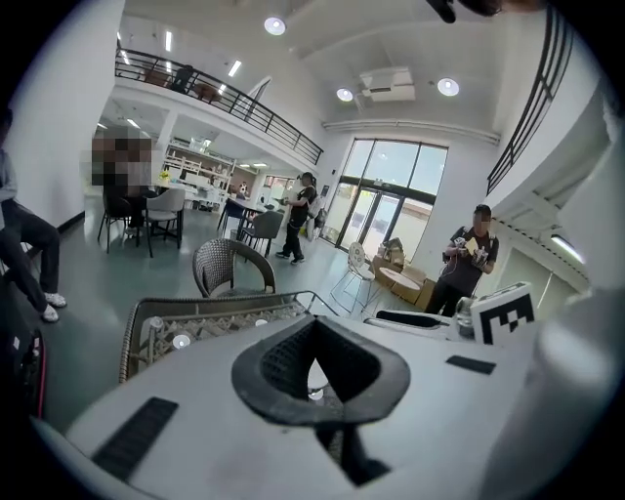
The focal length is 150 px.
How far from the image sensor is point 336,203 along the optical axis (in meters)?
5.233

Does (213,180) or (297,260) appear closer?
(297,260)

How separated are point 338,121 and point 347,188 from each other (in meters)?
2.876

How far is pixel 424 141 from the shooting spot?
10.620 feet

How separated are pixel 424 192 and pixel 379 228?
1660 mm

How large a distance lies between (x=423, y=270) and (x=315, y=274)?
9.360 feet

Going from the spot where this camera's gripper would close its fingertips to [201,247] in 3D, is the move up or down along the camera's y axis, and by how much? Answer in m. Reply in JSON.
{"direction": "up", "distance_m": 0.050}

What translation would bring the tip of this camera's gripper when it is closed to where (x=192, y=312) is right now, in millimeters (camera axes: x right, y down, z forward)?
(-319, 118, 190)

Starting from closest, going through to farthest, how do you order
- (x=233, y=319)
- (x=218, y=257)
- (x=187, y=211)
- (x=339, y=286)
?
(x=233, y=319)
(x=218, y=257)
(x=339, y=286)
(x=187, y=211)

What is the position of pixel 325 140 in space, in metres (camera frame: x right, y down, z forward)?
(0.520, -4.445, 5.338)

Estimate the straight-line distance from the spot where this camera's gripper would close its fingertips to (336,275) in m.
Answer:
2.625

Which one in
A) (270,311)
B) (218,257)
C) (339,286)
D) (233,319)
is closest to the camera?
(233,319)

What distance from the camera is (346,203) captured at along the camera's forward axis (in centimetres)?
499.0

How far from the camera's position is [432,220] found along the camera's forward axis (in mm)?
3127

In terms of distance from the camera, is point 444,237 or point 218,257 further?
point 444,237

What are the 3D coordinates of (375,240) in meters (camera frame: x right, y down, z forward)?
(1.918, -0.190, 4.336)

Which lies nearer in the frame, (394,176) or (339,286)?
(339,286)

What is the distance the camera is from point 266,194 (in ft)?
21.405

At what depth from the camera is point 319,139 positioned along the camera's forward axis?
16.883 ft

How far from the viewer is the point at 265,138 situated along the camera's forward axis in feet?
11.410

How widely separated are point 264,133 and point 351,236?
4.115 m

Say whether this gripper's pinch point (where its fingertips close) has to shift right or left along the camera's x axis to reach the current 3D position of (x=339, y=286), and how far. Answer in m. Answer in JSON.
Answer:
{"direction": "right", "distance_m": 0.408}

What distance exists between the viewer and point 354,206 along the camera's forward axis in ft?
15.720

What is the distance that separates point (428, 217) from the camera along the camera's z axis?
3.372 metres

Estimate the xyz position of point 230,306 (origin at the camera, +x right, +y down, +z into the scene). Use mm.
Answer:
(-237, 172, 377)

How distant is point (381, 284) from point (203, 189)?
16.597 ft

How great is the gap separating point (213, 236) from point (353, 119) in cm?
587.2
